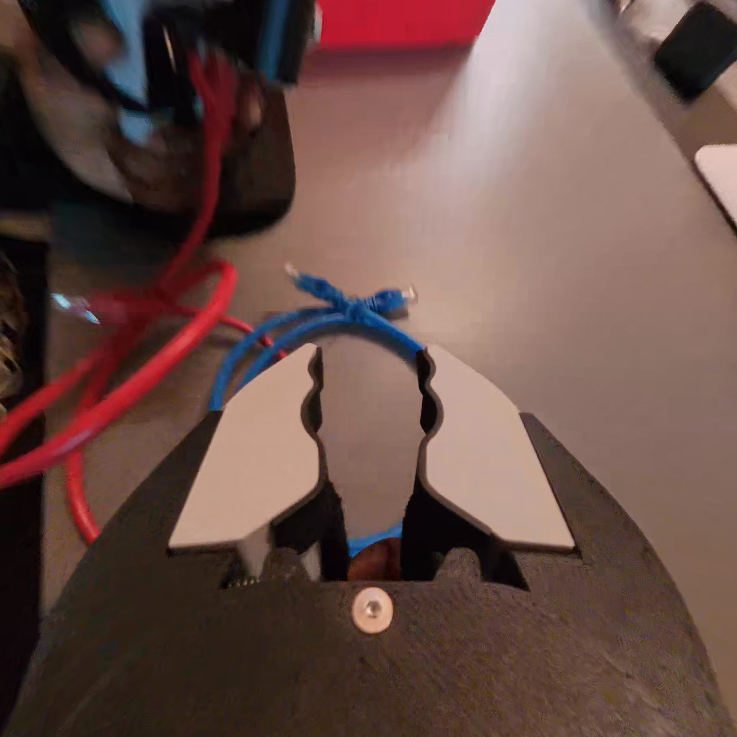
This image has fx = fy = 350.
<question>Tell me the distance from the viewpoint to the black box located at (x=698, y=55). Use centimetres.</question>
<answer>38.9 centimetres</answer>
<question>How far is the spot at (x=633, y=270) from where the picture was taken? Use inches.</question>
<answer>11.6 inches</answer>
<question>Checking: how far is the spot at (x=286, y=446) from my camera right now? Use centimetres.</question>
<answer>8.2 centimetres</answer>
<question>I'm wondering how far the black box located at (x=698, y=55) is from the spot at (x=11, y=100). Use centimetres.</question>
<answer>62.6 centimetres</answer>
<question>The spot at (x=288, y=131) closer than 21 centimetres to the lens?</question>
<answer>no</answer>
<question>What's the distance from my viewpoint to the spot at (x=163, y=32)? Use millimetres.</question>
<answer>131 millimetres</answer>
